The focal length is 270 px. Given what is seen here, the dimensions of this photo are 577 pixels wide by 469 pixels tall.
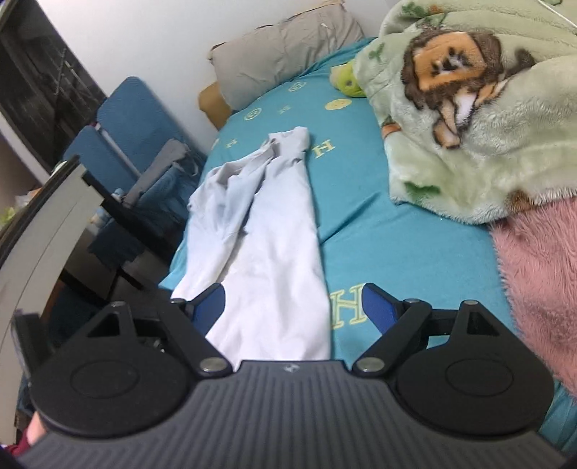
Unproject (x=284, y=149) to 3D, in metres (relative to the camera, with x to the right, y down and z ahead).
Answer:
(-0.017, -0.141, 0.500)

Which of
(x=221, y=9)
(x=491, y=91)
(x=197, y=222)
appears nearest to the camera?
(x=491, y=91)

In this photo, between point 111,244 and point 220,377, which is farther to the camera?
point 111,244

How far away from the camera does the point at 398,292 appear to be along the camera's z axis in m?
0.239

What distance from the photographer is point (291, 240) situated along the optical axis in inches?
13.05

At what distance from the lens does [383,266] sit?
26.8 centimetres

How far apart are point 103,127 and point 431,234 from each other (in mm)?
1588

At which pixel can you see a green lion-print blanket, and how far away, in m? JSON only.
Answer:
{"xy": [468, 118], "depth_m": 0.216}

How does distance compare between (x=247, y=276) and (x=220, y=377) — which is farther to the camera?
(x=247, y=276)

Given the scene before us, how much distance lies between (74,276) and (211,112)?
1158 mm

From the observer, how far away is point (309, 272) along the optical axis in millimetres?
290

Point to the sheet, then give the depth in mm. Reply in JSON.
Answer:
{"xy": [397, 224], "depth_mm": 293}

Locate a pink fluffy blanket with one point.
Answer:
(541,281)

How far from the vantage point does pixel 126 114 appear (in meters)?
1.143

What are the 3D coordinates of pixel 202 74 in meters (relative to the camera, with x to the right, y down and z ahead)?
(-0.450, -0.739, 1.132)

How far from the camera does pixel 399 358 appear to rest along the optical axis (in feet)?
0.196

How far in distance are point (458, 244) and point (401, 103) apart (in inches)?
8.44

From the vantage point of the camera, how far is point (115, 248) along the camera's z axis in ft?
3.844

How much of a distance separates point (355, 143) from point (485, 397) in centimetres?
46.3

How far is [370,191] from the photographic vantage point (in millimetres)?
353
